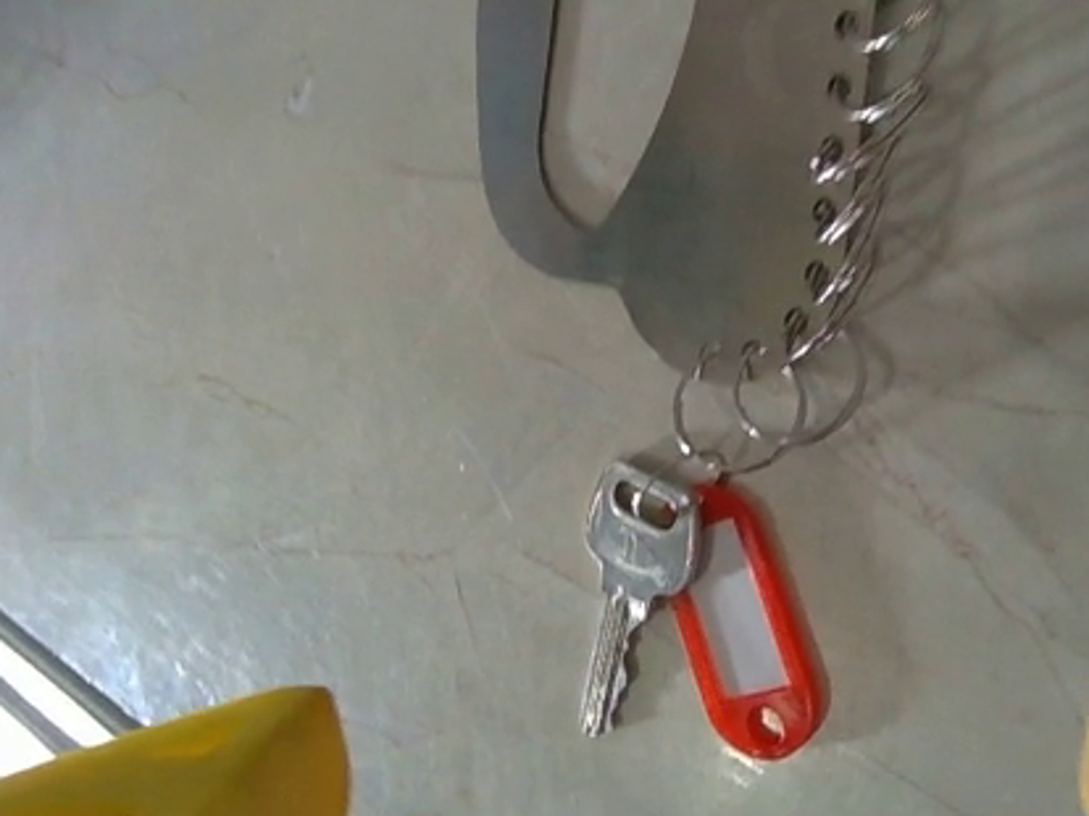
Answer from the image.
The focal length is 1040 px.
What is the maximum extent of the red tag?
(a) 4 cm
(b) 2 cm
a
